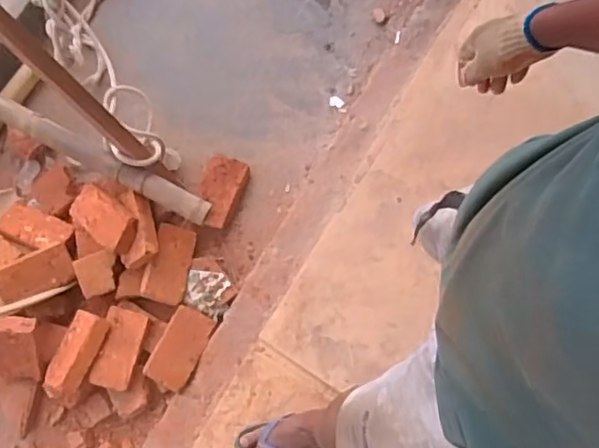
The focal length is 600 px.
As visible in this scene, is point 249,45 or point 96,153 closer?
point 96,153

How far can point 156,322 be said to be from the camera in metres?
1.52

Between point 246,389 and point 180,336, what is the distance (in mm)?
209

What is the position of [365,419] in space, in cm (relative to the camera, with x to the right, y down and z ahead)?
(8.4, 25.3, 77.3)

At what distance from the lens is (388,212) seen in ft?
4.99

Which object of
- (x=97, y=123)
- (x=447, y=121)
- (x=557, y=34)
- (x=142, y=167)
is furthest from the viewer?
(x=447, y=121)

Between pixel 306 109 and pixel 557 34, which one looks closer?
pixel 557 34

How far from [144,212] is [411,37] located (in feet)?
2.85

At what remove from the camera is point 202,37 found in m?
1.73

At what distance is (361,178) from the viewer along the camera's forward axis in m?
1.55

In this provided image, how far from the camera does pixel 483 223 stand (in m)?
0.50

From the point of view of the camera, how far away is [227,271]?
1.54 metres

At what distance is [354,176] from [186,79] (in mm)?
555

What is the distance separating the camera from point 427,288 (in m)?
1.49

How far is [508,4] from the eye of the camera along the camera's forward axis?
1635 millimetres

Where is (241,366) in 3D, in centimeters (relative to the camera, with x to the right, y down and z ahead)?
(-14.5, 35.4, 145.9)

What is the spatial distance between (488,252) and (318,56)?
1.33 metres

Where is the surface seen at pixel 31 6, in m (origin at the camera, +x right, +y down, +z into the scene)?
(-0.717, -0.582, 1.556)

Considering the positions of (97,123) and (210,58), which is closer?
(97,123)

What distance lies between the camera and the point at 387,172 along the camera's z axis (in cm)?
155.5

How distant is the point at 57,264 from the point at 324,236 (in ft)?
2.23

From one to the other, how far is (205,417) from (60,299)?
475mm

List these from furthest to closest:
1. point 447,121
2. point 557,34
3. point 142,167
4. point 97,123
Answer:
point 447,121
point 142,167
point 97,123
point 557,34
